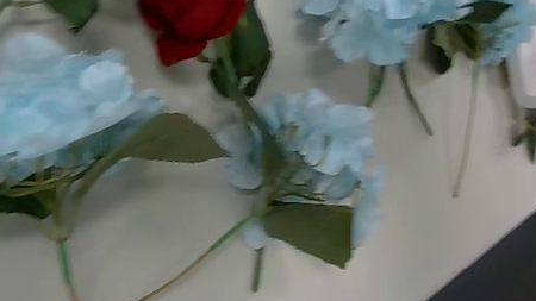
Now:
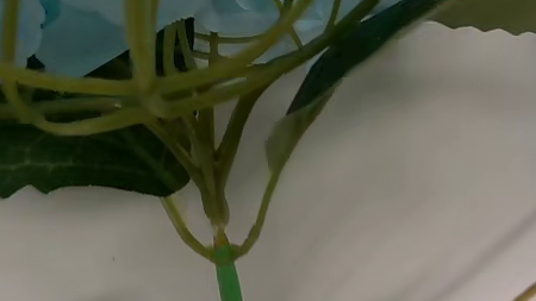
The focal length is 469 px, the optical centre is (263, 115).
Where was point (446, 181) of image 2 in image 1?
[173, 225]
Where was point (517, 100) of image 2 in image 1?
[208, 186]
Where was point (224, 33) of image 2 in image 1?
[64, 165]
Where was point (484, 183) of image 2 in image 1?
[194, 226]
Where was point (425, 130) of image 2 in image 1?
[161, 202]
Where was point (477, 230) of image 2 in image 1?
[193, 249]
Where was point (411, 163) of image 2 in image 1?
[155, 217]
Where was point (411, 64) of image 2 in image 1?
[151, 173]
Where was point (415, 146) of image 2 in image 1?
[156, 209]
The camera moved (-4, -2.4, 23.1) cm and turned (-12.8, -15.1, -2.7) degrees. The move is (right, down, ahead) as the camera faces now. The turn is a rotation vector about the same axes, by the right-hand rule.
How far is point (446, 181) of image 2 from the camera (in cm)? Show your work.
Same point in image 1: (173, 225)
Lens distortion: small
Corrected for the turn = (173, 225) rotated by (12.8, 15.1, 2.7) degrees = (296, 116)
Parallax in x = 296 − 446 = -150 px
Pixels from centre = 296 − 263 = 33 px
Depth = (focal length × move right − pixels from centre × move ahead) / parallax = (469 × (-4) − 33 × 23.1) / (-150) = (-1876 − 762.3) / (-150) = -2638.3 / (-150) = 17.6 cm
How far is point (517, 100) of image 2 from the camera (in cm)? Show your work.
Same point in image 1: (208, 186)
Lens distortion: small
Corrected for the turn = (208, 186) rotated by (12.8, 15.1, 2.7) degrees = (332, 80)
Parallax in x = 332 − 517 = -185 px
Pixels from centre = 332 − 263 = 69 px
Depth = (focal length × move right − pixels from centre × move ahead) / parallax = (469 × (-4) − 69 × 23.1) / (-185) = (-1876 − 1593.9) / (-185) = -3469.9 / (-185) = 18.8 cm
